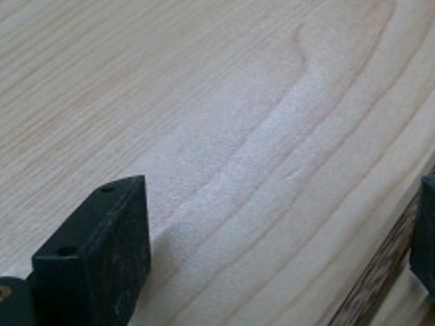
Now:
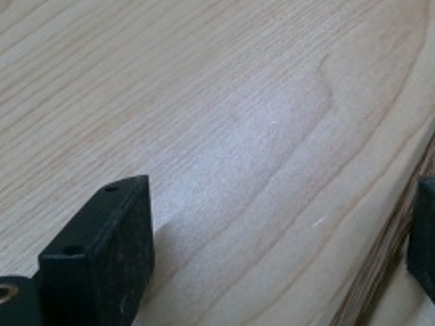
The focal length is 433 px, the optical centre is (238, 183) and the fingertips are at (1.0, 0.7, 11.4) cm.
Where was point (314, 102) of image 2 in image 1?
[291, 66]
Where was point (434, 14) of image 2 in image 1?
out of view
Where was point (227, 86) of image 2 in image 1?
[207, 54]
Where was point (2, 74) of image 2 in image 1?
out of view
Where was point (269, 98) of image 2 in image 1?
[247, 63]
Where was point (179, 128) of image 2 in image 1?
[162, 94]
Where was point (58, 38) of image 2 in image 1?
[46, 13]
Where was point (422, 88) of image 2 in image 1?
[390, 53]
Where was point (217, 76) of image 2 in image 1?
[197, 45]
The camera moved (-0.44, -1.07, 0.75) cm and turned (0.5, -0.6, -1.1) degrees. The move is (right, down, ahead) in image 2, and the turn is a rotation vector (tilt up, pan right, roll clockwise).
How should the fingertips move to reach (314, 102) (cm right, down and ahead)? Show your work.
Same point in image 1: (291, 66)
Lens distortion: small
With the camera's turn undone = (291, 66) rotated by (-0.5, 0.6, 1.1) degrees = (298, 71)
Disparity in y = 71 − 102 = -31 px
Pixels from centre = 71 − 183 = -112 px
Depth = (focal length × move down − pixels from centre × move ahead) ÷ disparity = (433 × (-1.07) − (-112) × 0.75) ÷ (-31) = (-463.31 − (-84)) ÷ (-31) = -379.31 ÷ (-31) = 12.2 cm
Right of the camera = (x − centre x) × depth ÷ focal length = (314 − 238) × 12.2 ÷ 433 = 2.1 cm
Down from the camera = (y − centre y) × depth ÷ focal length = (102 − 183) × 12.2 ÷ 433 = -2.3 cm
From the fingertips = (right, down, depth) − fingertips = (2.1, -2.3, 12.2) − (1.0, 0.7, 11.4) = (1.1, -3.0, 0.8) cm
Would the fingertips close on that exact spot? no
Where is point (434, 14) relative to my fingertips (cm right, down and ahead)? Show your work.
Same point in image 1: out of view, so can't triangulate
Depth ≈ 14.0 cm
Right of the camera = (x − centre x) × depth ÷ focal length = (434 − 238) × 14.0 ÷ 433 = 6.3 cm
Down from the camera = (y − centre y) × depth ÷ focal length = (14 − 183) × 14.0 ÷ 433 = -5.5 cm
From the fingertips = (right, down, depth) − fingertips = (6.3, -5.5, 14.0) − (1.0, 0.7, 11.4) = (5.3, -6.2, 2.6) cm
Would the fingertips close on that exact spot? no
